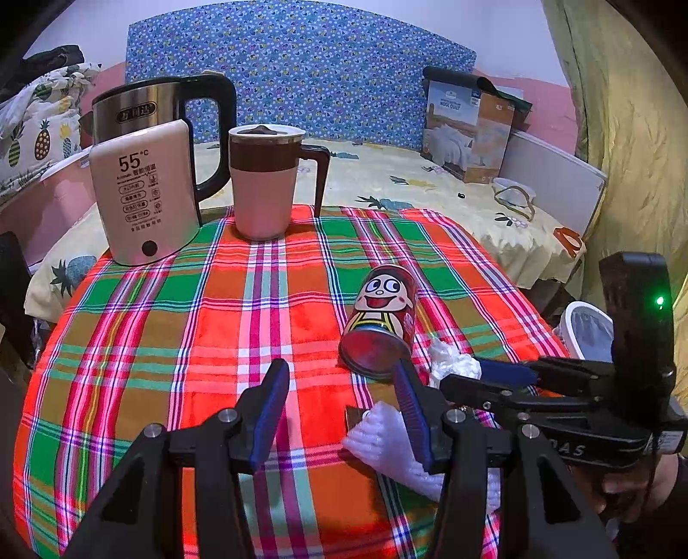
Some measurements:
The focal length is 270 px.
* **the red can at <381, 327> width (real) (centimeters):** 4.4
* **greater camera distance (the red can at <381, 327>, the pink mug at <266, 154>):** pink mug
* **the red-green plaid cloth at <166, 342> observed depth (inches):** 7.2
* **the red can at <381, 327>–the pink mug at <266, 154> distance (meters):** 0.214
